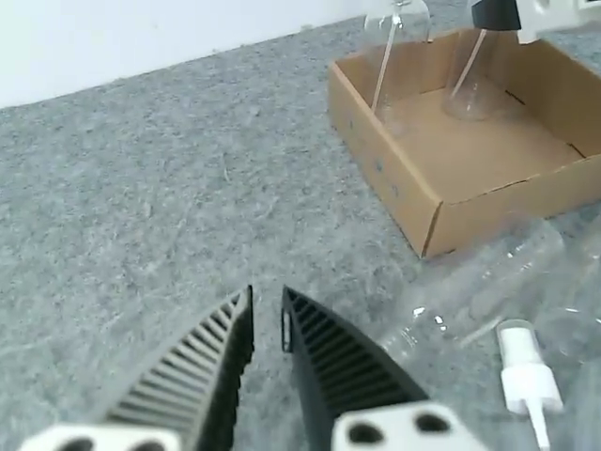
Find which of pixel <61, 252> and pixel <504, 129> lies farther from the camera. Pixel <504, 129>
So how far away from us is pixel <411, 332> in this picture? 0.237 m
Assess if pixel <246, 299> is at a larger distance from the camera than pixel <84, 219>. No
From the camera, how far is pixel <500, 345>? 0.222 m
